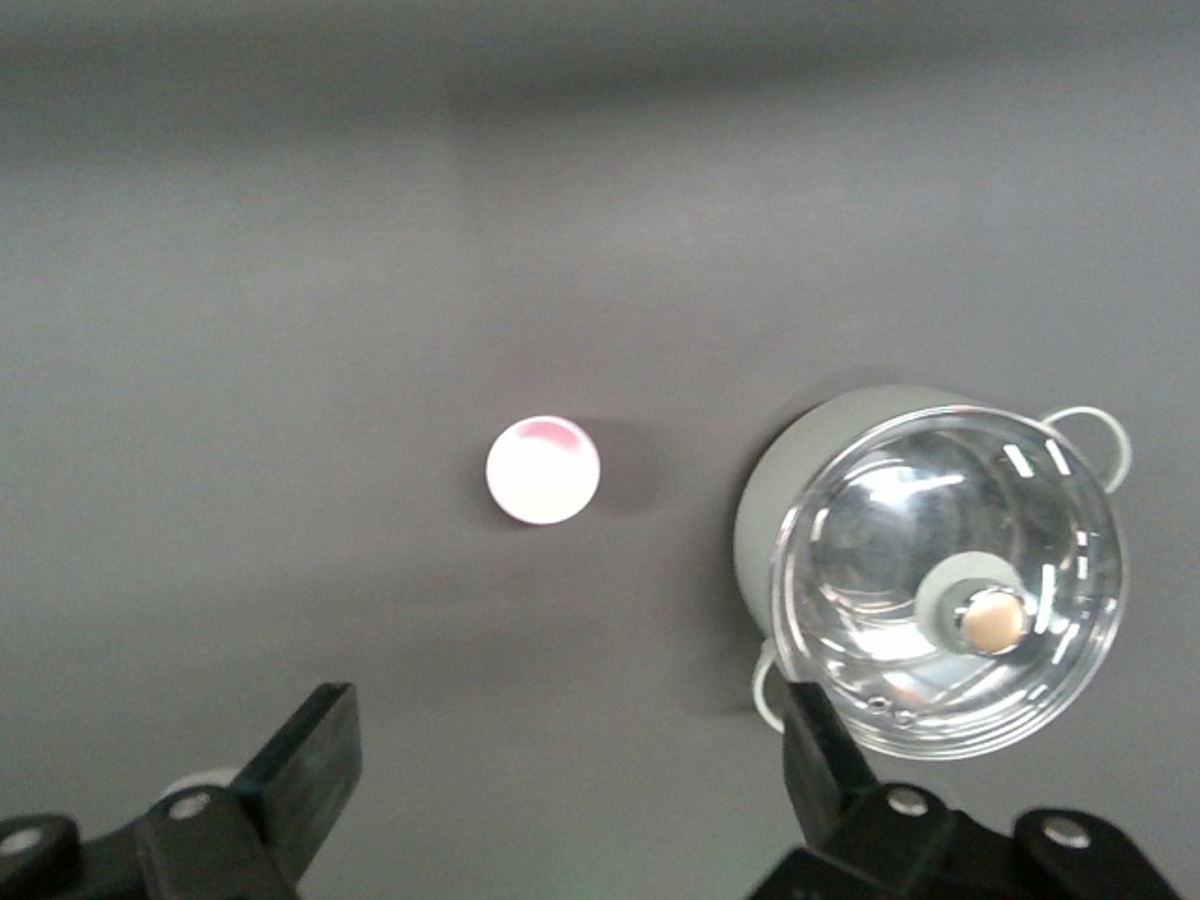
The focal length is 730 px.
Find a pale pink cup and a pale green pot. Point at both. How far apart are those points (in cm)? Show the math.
Pale pink cup: at (544, 471), depth ≈ 50.3 cm
Pale green pot: at (784, 477), depth ≈ 51.2 cm
Offset across the image ≈ 16.8 cm
Depth offset = 51.2 − 50.3 = 0.9 cm
Distance = √(offset across the image² + depth offset²) = √(16.8² + 0.9²) = 16.8 cm
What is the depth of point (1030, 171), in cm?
56.6
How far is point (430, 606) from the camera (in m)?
0.614
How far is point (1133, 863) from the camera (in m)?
0.092
